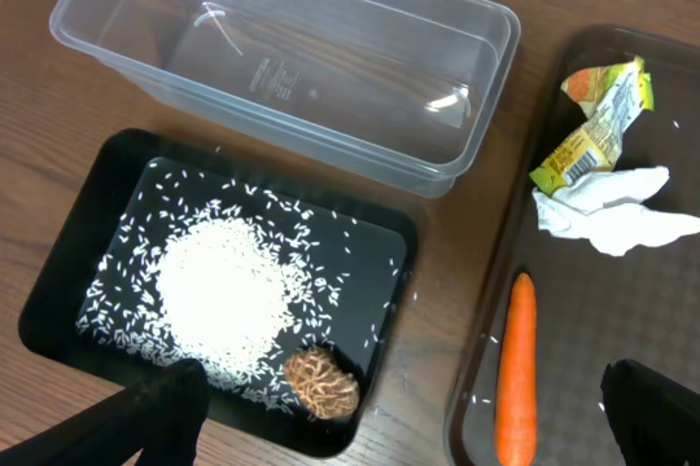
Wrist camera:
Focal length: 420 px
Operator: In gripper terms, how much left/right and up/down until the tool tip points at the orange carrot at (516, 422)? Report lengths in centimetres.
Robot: Right by 7.8 centimeters / down by 18.3 centimeters.
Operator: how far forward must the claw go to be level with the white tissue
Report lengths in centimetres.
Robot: About 23.0 centimeters.
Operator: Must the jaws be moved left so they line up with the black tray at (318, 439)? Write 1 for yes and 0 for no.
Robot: 1
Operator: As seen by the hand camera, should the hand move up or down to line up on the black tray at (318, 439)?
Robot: Down.
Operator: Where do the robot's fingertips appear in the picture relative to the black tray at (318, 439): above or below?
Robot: Above.
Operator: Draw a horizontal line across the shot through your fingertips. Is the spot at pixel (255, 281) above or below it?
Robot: Above.
